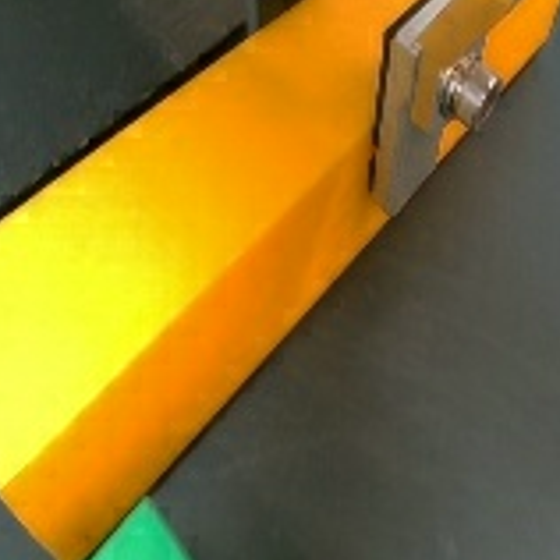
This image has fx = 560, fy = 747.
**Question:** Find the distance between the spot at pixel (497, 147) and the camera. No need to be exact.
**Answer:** 18 cm

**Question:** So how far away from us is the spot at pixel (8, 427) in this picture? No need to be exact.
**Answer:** 9 cm

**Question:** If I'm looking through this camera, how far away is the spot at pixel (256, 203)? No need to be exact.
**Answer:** 11 cm

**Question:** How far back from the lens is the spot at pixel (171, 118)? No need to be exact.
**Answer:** 12 cm

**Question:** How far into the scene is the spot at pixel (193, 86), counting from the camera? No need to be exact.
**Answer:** 13 cm

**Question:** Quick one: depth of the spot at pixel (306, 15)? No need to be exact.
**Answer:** 14 cm

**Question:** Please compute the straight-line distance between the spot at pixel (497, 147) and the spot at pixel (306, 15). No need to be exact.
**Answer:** 8 cm

